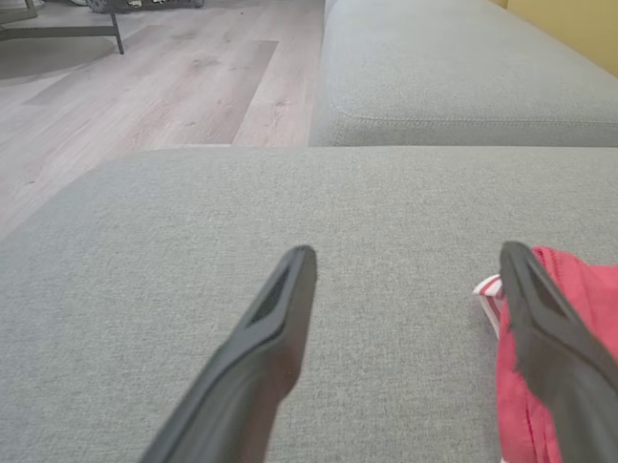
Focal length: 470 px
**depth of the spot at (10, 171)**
130.5 centimeters

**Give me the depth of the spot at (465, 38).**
90.4 centimeters

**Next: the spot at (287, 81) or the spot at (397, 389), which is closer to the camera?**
the spot at (397, 389)

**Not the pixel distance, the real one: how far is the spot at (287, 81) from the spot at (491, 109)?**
130.8 centimeters

